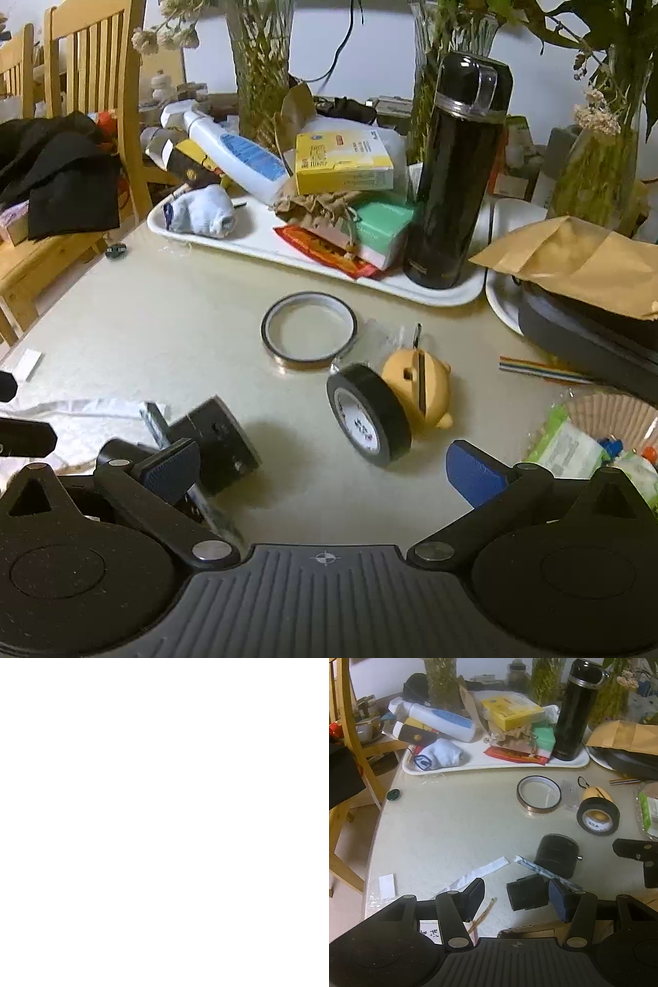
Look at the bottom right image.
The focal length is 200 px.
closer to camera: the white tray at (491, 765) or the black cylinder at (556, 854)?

I'd say the black cylinder.

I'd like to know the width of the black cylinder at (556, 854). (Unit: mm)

I'd put it at 57 mm.

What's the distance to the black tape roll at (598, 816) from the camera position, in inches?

Maybe 12.8 in.

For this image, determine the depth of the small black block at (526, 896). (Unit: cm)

It's about 23.7 cm away.

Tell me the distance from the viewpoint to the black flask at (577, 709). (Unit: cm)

Around 32.4 cm.

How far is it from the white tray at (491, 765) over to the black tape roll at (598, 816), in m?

The distance is about 0.228 m.

